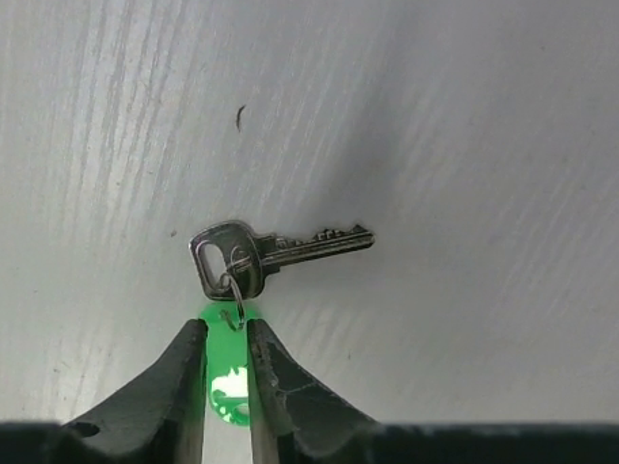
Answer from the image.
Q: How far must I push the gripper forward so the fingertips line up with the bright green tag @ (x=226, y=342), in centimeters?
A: Something like 0.6 centimetres.
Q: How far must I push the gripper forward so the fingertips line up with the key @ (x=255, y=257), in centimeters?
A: Something like 1.8 centimetres.
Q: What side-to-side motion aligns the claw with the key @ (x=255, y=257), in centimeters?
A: Should be 0.8 centimetres to the right.
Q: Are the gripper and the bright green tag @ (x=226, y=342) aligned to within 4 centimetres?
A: yes
